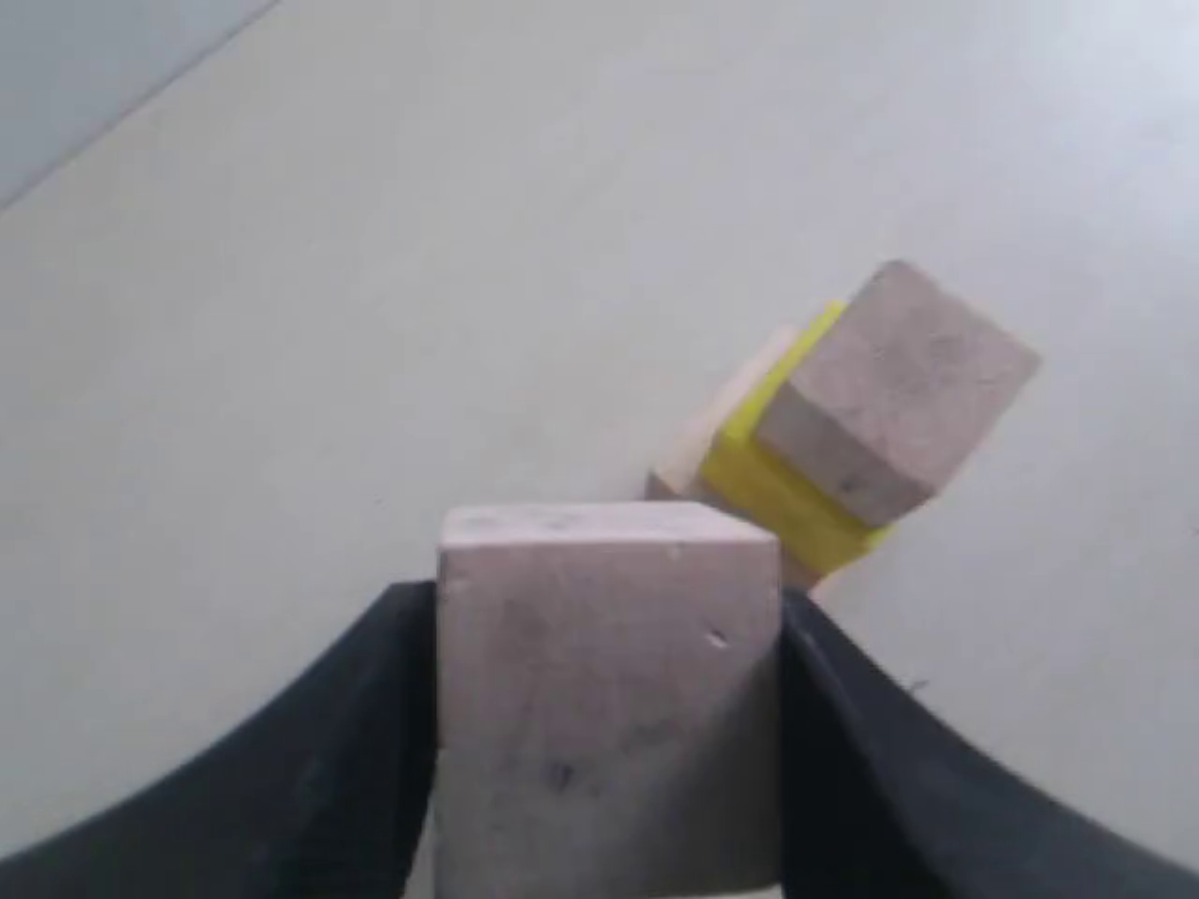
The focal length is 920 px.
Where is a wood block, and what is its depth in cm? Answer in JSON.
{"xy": [609, 632], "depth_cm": 10.2}
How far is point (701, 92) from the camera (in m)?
0.492
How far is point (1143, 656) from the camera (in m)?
0.405
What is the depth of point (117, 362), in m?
0.451
